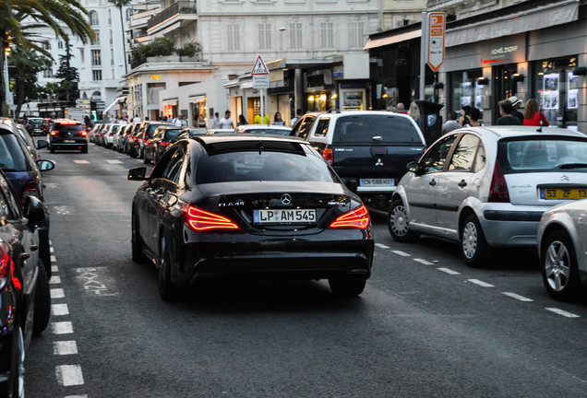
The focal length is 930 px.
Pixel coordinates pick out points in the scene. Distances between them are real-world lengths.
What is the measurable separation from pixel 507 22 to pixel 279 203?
21165mm

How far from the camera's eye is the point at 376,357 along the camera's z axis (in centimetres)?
607

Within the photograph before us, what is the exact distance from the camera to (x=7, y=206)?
575 cm

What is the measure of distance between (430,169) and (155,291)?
177 inches

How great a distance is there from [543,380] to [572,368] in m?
0.40

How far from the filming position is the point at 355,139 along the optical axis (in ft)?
48.4

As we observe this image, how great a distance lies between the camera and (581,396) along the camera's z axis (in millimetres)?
5184

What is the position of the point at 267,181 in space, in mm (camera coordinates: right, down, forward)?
(-219, -150, 7711)

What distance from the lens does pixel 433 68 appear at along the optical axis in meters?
18.5

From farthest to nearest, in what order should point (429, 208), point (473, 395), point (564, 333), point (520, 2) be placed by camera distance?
point (520, 2), point (429, 208), point (564, 333), point (473, 395)

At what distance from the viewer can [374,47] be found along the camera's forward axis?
131 ft

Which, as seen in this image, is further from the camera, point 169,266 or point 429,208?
point 429,208

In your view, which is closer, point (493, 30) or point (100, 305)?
point (100, 305)

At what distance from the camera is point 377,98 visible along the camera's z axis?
4016cm

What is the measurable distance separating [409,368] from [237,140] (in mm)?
3320

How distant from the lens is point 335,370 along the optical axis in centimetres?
573

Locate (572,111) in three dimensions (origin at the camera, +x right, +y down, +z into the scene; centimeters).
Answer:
(710, -222, 2355)

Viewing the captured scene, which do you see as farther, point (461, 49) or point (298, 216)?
point (461, 49)

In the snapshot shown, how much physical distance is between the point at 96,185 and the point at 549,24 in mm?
12358

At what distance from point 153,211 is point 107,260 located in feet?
6.98

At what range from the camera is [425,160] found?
475 inches

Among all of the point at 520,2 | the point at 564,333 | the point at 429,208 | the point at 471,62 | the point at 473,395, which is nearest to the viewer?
the point at 473,395

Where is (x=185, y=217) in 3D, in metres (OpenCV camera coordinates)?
(-0.87, 0.15, 7.46)
